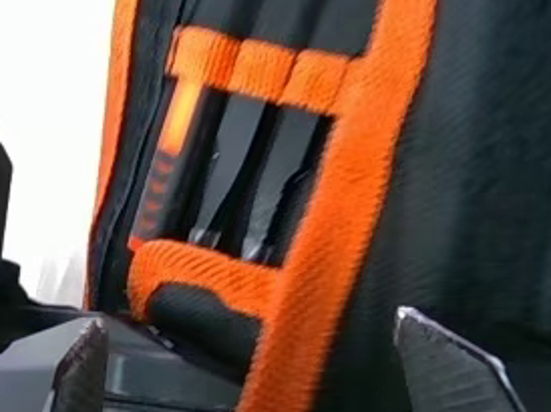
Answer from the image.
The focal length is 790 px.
Which is nearer to the camera, would you say: pixel (59, 352) or pixel (280, 210)?
[1] pixel (280, 210) [2] pixel (59, 352)

[2] pixel (59, 352)

What's the z-distance of pixel (280, 328) from the camera?
[1] 11.3 cm [2] 21.8 cm

[1] 11.3 cm

How far apart, point to point, are pixel (509, 384) and pixel (198, 11)?
[1] 23.0 cm [2] 47.7 cm [3] 11.1 cm [4] 5.4 cm

[3] 11.1 cm

From the camera, how far is pixel (198, 11)?
[1] 16.2 cm [2] 8.6 cm

[1] 16.2 cm

